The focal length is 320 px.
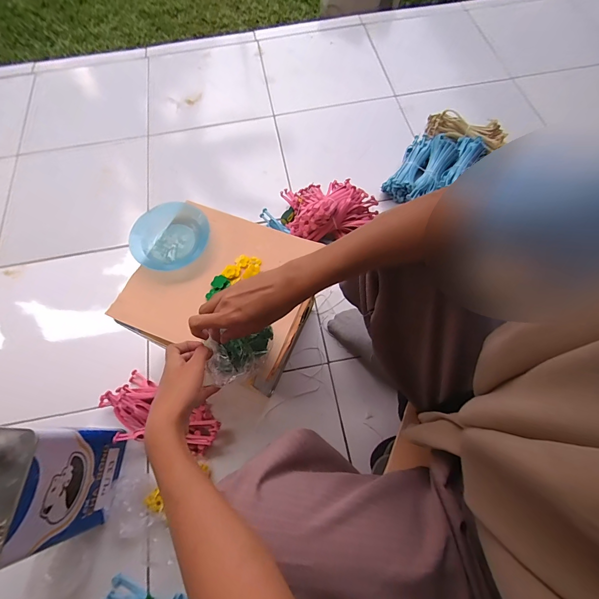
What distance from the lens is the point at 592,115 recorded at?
3.190 feet

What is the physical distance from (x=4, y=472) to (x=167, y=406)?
1.108 ft

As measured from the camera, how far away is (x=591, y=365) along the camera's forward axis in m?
0.164

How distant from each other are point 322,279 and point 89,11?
2089 mm

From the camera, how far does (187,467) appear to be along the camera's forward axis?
0.864 feet

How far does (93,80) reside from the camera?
1092 mm

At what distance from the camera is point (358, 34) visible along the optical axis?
1.108 metres

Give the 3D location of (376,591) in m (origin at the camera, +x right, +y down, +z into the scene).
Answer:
(0.069, 0.261, 0.285)

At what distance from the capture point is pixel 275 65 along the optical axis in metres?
1.115

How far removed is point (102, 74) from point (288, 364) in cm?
119.7

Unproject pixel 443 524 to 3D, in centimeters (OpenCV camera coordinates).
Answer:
(15.9, 24.9, 35.3)

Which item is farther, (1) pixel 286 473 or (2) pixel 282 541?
(1) pixel 286 473

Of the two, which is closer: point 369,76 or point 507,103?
point 507,103

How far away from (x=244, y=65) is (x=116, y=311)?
1045 mm

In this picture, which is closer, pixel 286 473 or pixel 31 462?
pixel 286 473

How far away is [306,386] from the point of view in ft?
2.237

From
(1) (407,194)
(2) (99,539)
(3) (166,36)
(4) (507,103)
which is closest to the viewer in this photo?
(2) (99,539)

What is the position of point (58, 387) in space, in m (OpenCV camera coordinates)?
(-0.539, 0.196, 0.712)

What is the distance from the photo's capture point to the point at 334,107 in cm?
99.5

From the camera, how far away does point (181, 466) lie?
0.262 m

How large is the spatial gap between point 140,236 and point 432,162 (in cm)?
69.8

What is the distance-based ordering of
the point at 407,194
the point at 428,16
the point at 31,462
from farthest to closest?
the point at 428,16 > the point at 407,194 > the point at 31,462

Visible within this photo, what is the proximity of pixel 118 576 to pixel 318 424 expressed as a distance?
0.437 m
